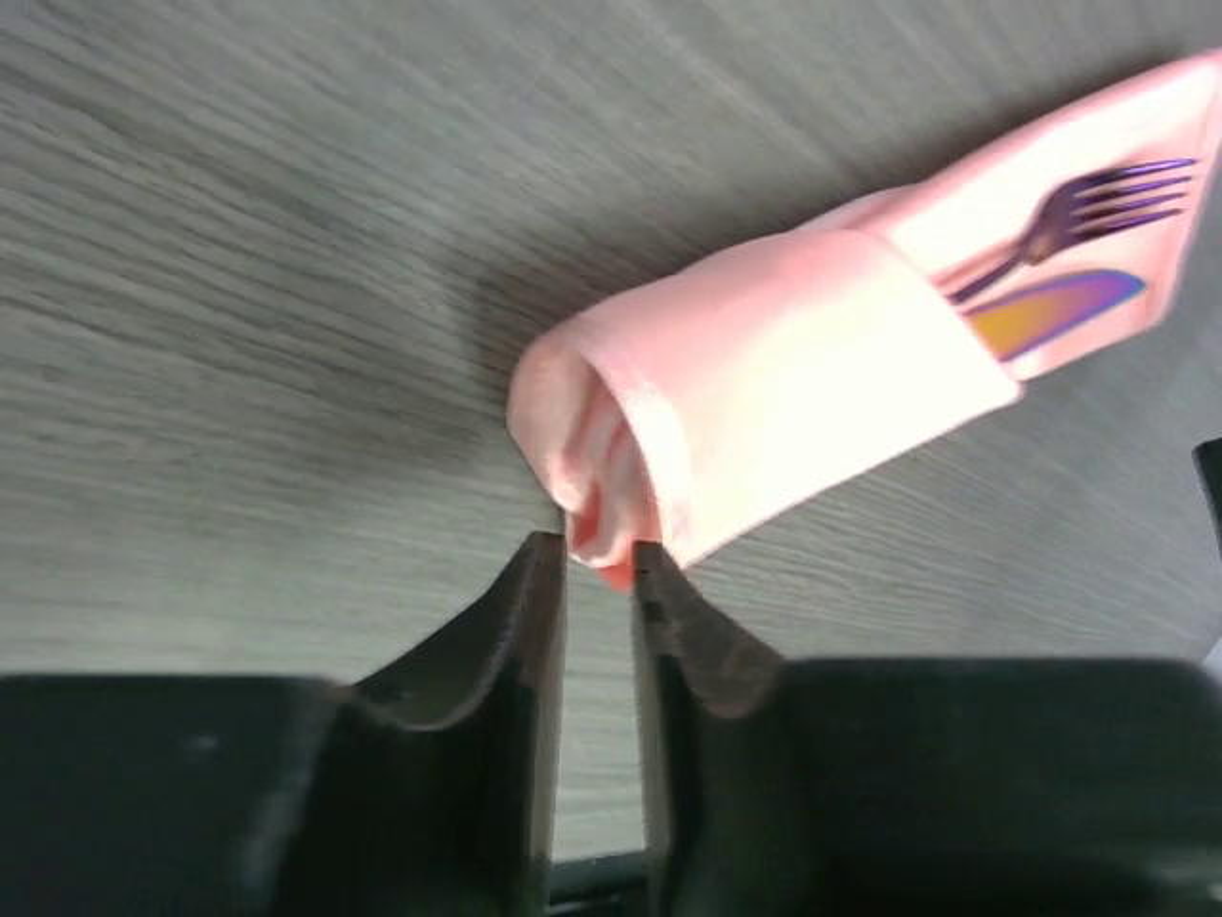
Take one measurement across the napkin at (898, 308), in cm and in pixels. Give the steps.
True size ≈ 6.4 cm
Edges: (847, 204), (957, 425)
Size in the image = √((957 − 847)² + (425 − 204)²) = 247 px
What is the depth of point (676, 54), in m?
0.150
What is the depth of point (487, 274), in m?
0.149
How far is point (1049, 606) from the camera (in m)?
0.391
